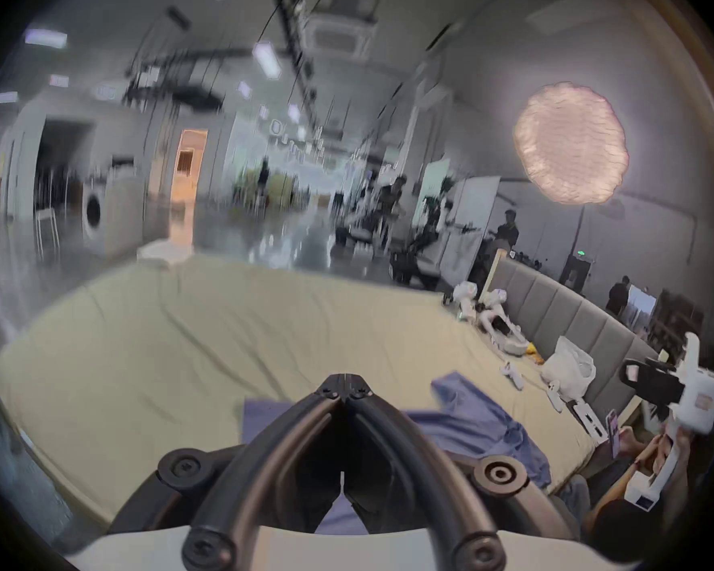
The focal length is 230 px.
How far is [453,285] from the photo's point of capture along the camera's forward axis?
3.180 meters

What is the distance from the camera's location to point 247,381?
41.4 centimetres

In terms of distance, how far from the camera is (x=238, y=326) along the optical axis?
0.573m

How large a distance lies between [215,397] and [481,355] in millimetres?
860

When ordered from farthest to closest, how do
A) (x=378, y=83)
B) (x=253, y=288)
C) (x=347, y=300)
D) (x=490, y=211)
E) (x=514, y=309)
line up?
(x=378, y=83) → (x=490, y=211) → (x=514, y=309) → (x=347, y=300) → (x=253, y=288)

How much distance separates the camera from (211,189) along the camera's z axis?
544.5 cm

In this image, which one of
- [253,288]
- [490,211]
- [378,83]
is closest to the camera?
[253,288]

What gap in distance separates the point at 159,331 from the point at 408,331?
2.618 feet

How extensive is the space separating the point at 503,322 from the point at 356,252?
2971 mm

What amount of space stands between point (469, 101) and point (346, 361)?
25.661 ft

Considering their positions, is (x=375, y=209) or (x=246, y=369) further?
(x=375, y=209)

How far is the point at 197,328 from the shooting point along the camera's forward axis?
501 mm

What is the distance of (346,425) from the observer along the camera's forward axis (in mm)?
83

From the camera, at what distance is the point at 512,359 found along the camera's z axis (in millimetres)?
789

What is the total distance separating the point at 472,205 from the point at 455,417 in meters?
3.290

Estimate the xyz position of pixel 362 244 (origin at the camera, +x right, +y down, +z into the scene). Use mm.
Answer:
(98, -690, 3833)

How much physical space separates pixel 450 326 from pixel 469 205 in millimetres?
2838

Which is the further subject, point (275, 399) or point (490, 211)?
point (490, 211)

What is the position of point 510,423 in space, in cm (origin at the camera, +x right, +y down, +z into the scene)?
(41.2, 37.0, 44.9)

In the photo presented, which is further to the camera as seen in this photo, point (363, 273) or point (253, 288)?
point (363, 273)

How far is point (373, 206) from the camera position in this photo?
13.094 feet

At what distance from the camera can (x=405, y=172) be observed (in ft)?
18.043

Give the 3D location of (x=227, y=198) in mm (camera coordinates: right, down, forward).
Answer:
(-3815, -2556, 5720)
